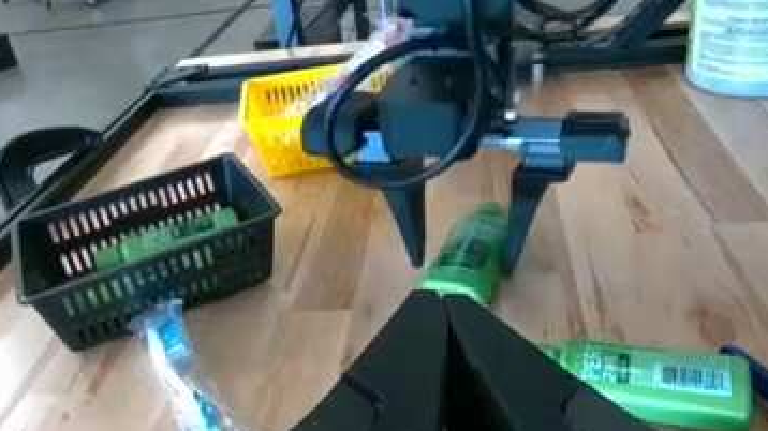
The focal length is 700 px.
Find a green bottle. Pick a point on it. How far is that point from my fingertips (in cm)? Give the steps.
Where the fingertips would meet: pixel (440, 337), depth ~ 11.0 cm
Green bottle: pixel (464, 273), depth ~ 39.5 cm
Ahead = object depth - fingertip depth = 39.5 - 11.0 = 28.5 cm
Right of the fingertips ~ 4.0 cm
Down from the fingertips ~ 1.3 cm
Straight-line distance = sqrt(ahead**2 + right**2 + down**2) = sqrt(28.5**2 + 4.0**2 + 1.3**2) = 28.8 cm
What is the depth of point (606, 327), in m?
0.38
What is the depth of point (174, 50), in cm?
401.2
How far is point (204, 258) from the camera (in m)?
0.42
